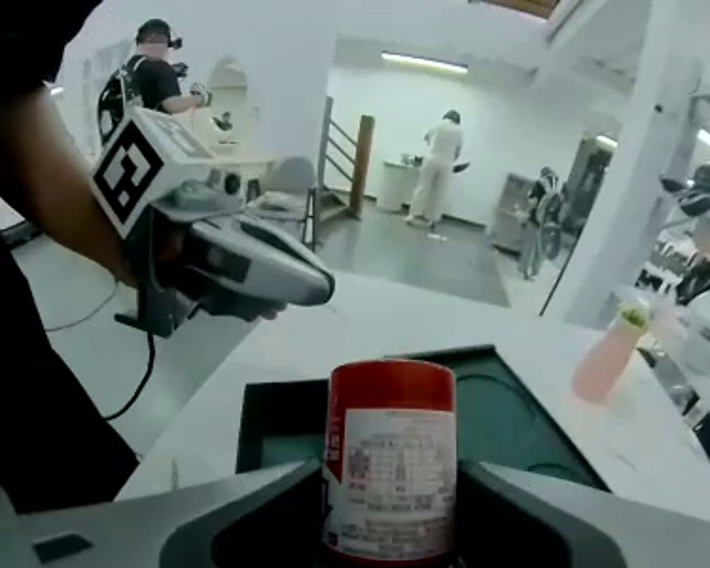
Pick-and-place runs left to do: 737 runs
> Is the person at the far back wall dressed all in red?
No, in pale clothes.
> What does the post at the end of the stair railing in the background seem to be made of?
Brown wood
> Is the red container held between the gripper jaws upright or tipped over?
Upright
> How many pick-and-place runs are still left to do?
There are 737 runs left to do.
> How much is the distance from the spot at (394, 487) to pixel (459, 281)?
Looks like 9.5 ft.
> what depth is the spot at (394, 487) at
Close to 0.2 ft.
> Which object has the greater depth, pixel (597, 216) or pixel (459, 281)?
Pixel (459, 281) lies farther out.
